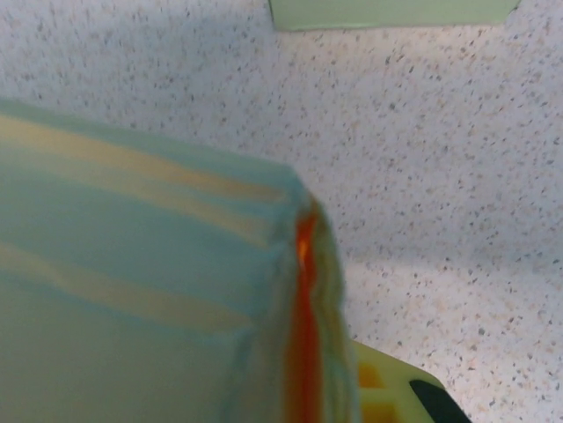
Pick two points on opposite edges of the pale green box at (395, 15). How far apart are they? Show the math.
Real size ≈ 14.5 cm
Edges: (273, 15), (507, 15)
Apparent size = 507 - 273 = 234 px
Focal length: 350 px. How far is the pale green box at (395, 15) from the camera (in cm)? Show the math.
Distance = focal length * real size / apparent size = 350 * 14.5 / 234 = 21.7 cm
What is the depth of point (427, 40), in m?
0.22
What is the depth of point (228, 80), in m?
0.23
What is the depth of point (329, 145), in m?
0.22
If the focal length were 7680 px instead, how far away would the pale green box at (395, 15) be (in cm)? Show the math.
Distance = focal length * real size / apparent size = 7680 * 14.5 / 234 = 475.9 cm
